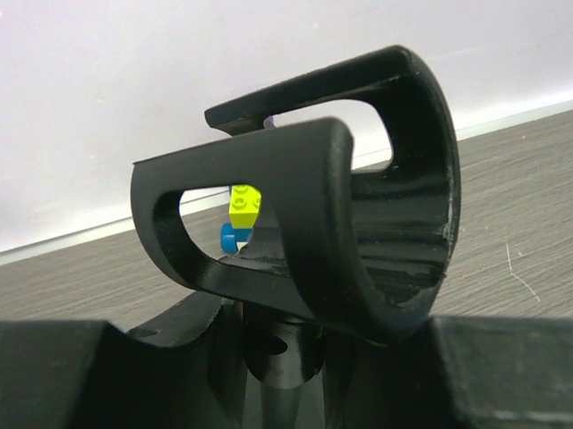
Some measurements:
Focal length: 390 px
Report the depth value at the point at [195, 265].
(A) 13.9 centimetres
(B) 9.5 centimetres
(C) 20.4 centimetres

B

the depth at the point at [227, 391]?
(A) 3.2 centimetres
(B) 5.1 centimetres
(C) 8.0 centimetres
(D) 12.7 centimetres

C

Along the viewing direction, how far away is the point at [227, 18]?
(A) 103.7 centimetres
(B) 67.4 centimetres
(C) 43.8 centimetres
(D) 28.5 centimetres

D

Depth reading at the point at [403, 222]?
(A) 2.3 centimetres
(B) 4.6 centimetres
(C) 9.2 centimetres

C

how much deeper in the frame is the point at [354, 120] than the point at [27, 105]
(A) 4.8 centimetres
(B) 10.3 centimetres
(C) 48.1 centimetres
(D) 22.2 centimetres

B

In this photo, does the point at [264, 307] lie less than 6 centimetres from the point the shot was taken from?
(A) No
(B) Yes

A

